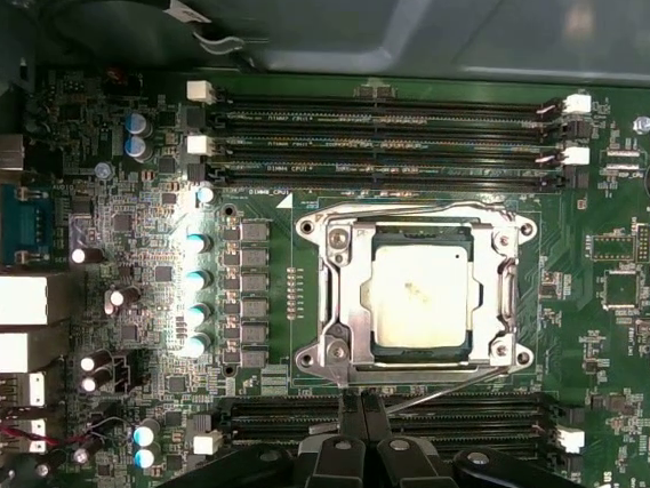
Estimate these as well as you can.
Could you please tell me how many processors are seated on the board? Just one.
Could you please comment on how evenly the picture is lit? The lighting is uneven, with a bright glare on the left part of the board and darker areas near the edges.
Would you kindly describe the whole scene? A green computer motherboard is seen from above, with a metal-framed processor in the middle and rows of long black memory slots above and below it. Small chips, capacitors and port connectors fill the left side. Dark gripper fingers reach in from the bottom edge, and a grey surface runs along the top.
Determine the distance from the cpu near column 422, row 289 to pixel column 321, row 16. Spell it out. eleven centimetres
